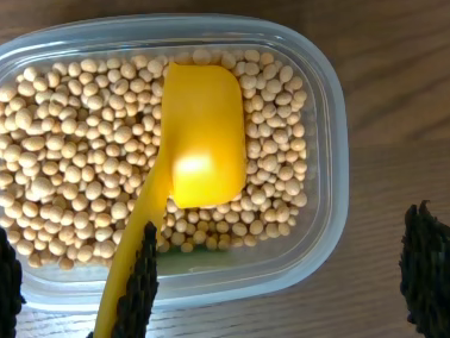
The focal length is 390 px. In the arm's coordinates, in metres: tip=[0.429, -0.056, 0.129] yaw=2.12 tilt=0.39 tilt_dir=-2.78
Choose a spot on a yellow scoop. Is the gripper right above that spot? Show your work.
Yellow scoop: at (198, 170)
Where the gripper would land: (188, 200)
Offset right in the image: about 0.004 m
Offset up in the image: about 0.014 m
Image right, in the arm's axes = (cos(yaw), sin(yaw)) = (cos(2.12), sin(2.12)) = (-0.522, 0.853)
Image up, in the arm's axes = (-sin(yaw), cos(yaw)) = (-0.853, -0.522)
Move = offset right * image right + offset up * image up = 0.004 * (-0.522, 0.853) + 0.014 * (-0.853, -0.522) = (-0.014, -0.004) m
New position = tip + move = (0.429, -0.056) + (-0.014, -0.004) = (0.415, -0.060) m
Distance to move = sqrt((-0.014)^2 + (-0.004)^2) = 0.015 m
Lined up (within 0.02 m)? 0.015 < 0.02, so yes
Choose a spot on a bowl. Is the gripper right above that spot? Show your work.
Bowl: at (206, 277)
Where the gripper would land: (188, 200)
Offset right in the image: about 0.008 m
Offset up in the image: about -0.035 m
Image right, in the arm's axes = (cos(yaw), sin(yaw)) = (cos(2.12), sin(2.12)) = (-0.522, 0.853)
Image up, in the arm's axes = (-sin(yaw), cos(yaw)) = (-0.853, -0.522)
Move = offset right * image right + offset up * image up = 0.008 * (-0.522, 0.853) + (-0.035) * (-0.853, -0.522) = (0.026, 0.025) m
New position = tip + move = (0.429, -0.056) + (0.026, 0.025) = (0.455, -0.031) m
Distance to move = sqrt(0.026^2 + 0.025^2) = 0.036 m
Lined up (within 0.02 m)? 0.036 >= 0.02, so no
